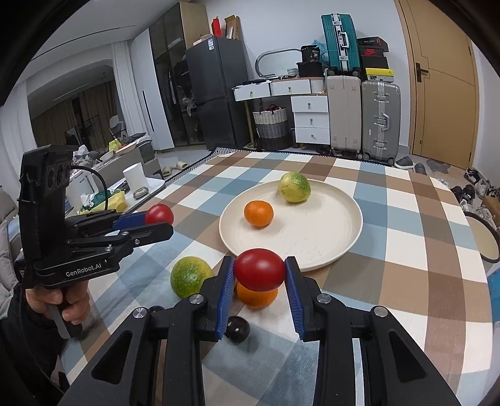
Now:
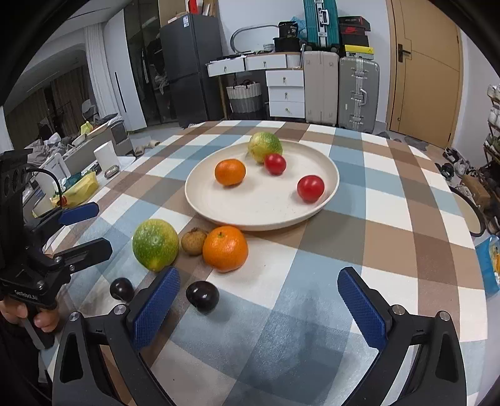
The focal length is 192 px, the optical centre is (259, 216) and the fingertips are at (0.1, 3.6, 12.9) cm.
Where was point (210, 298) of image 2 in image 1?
[242, 331]
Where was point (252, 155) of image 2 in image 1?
[282, 194]
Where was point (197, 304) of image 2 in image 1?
[230, 336]
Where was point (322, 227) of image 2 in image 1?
[345, 269]
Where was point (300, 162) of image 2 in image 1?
[326, 202]
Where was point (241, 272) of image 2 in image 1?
[270, 309]
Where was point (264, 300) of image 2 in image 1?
[289, 335]
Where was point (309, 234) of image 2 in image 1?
[333, 276]
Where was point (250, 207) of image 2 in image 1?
[279, 248]
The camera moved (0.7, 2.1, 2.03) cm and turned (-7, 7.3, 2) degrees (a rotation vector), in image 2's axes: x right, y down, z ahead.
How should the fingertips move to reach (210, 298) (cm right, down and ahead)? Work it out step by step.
In image 1: (242, 331)
Lens distortion: too large to triangulate
Depth ≈ 13.3 cm
Right of the camera ≈ -3.7 cm
Down from the camera ≈ 6.2 cm
Offset = (right, down, depth) − fingertips = (-3.7, 6.2, 13.3) − (0.1, 3.6, 12.9) = (-3.8, 2.6, 0.4) cm
Would closing now pinch that exact spot? no
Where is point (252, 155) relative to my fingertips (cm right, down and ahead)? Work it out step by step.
In image 1: (282, 194)
Lens distortion: too large to triangulate
Depth ≈ 28.2 cm
Right of the camera ≈ -1.0 cm
Down from the camera ≈ -9.3 cm
Offset = (right, down, depth) − fingertips = (-1.0, -9.3, 28.2) − (0.1, 3.6, 12.9) = (-1.1, -12.9, 15.3) cm
Would closing now pinch that exact spot? no
